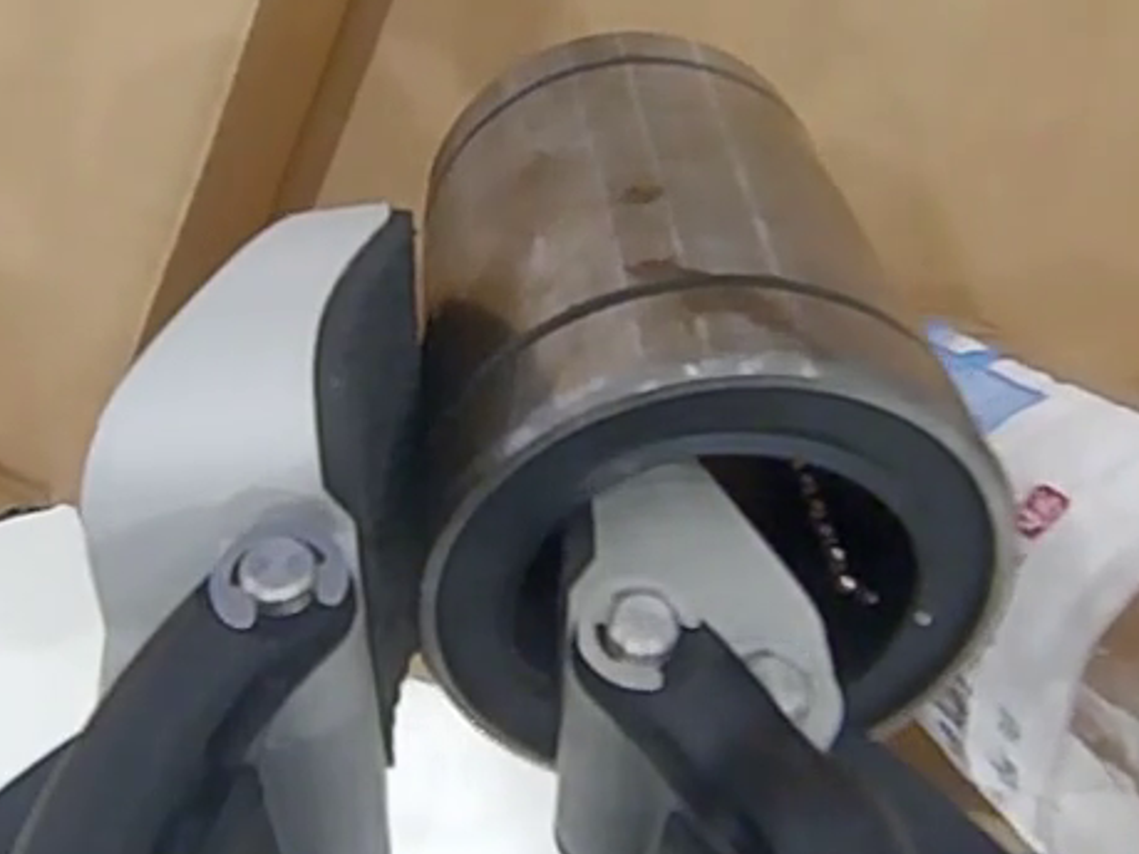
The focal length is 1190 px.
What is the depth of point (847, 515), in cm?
12.0
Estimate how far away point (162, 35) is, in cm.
16.0
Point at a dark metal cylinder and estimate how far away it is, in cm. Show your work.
Location: (653, 299)
Endpoints: (419, 408), (941, 365)
Size in pixels = sqrt((941 - 419)^2 + (408 - 365)^2) = 524 px
Actual size: about 5.0 cm
Depth = focal length * actual size / size in pixels = 1190 * 5.0 / 524 = 11.4 cm
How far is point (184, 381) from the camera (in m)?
0.106
